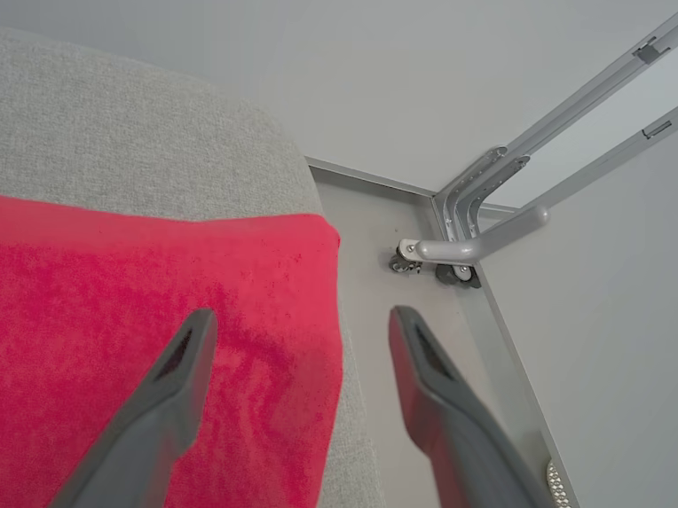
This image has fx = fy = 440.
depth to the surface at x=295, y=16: 55 centimetres
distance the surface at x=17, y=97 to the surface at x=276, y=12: 37 centimetres
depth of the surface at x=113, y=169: 27 centimetres
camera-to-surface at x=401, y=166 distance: 83 centimetres
